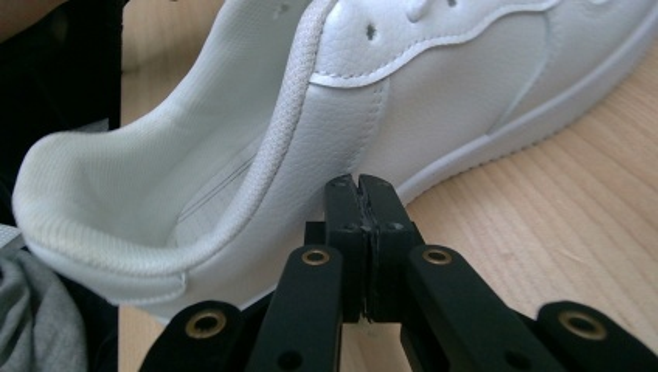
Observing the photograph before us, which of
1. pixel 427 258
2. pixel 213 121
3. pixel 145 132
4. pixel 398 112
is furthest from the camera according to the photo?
pixel 213 121

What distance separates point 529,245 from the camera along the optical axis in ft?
0.448

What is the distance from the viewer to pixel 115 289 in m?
0.094

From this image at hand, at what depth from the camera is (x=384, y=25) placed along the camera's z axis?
0.354ft

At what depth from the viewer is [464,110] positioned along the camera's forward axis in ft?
0.441

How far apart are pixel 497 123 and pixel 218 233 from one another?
0.120 m

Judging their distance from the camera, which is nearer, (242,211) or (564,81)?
(242,211)

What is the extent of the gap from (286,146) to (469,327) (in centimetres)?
6.1

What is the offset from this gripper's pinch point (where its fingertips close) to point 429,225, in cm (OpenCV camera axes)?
(3.7, 1.2, 4.1)

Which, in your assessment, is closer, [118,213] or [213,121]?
[118,213]

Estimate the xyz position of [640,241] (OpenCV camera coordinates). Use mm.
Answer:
(117, 21, 126)

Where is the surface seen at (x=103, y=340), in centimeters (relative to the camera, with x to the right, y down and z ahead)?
(-12.8, 8.8, 19.0)

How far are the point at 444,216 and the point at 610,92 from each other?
9.9 centimetres

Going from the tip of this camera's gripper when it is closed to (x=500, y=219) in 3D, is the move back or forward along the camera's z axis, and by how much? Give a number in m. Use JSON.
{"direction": "forward", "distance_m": 0.033}

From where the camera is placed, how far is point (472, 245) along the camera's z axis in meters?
0.143

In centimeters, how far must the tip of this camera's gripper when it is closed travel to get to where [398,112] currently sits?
3.8

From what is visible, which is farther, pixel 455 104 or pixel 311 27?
pixel 455 104

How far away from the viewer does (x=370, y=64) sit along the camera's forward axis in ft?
0.354

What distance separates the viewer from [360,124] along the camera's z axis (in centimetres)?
11.6

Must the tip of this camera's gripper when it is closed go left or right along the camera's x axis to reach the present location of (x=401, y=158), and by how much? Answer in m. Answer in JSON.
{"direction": "right", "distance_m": 0.018}

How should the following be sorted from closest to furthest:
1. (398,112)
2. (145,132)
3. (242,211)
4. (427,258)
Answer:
1. (427,258)
2. (242,211)
3. (398,112)
4. (145,132)

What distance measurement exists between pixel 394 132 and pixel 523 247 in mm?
72

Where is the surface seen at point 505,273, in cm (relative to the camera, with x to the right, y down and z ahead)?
(7.1, 3.5, 13.4)

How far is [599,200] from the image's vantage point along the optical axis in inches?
5.39

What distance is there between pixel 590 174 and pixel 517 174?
0.091 ft

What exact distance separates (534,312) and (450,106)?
0.275 feet

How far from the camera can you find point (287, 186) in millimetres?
98
